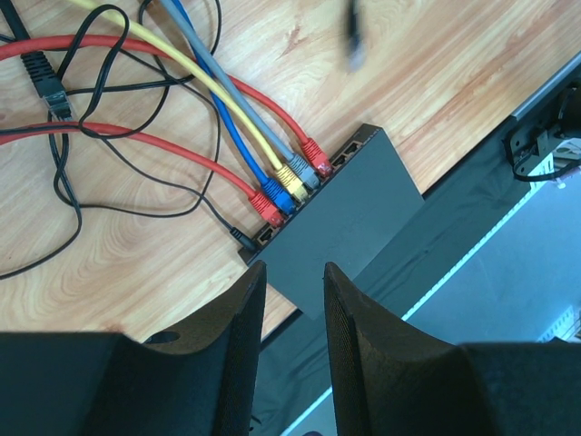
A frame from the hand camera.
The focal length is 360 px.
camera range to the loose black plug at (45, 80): 19.5 cm
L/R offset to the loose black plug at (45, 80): 13.9 cm to the left
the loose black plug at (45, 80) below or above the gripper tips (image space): above
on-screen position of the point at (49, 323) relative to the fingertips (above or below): below
